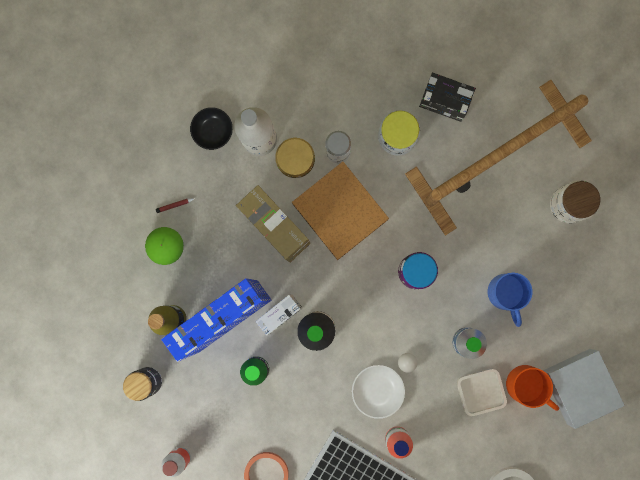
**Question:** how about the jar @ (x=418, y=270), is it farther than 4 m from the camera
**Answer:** no

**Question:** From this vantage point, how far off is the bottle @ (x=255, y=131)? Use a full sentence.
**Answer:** Judging by eye, the bottle @ (x=255, y=131) is 2.20 m from the camera.

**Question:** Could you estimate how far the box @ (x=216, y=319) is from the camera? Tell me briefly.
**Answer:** The box @ (x=216, y=319) lies at roughly 2.09 m from the camera.

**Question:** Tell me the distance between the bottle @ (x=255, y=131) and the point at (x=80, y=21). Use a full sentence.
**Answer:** The bottle @ (x=255, y=131) and the point at (x=80, y=21) sit about 0.54 m from each other.

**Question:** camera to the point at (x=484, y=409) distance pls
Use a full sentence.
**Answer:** The camera sees the point at (x=484, y=409) at a depth of 2.39 m.

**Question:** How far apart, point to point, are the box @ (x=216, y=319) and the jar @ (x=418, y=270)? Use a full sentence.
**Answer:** Measured in 3D, the distance from the box @ (x=216, y=319) to the jar @ (x=418, y=270) is 0.45 m.

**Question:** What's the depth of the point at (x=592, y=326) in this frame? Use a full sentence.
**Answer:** Measured from the camera, the point at (x=592, y=326) is 2.40 m away.

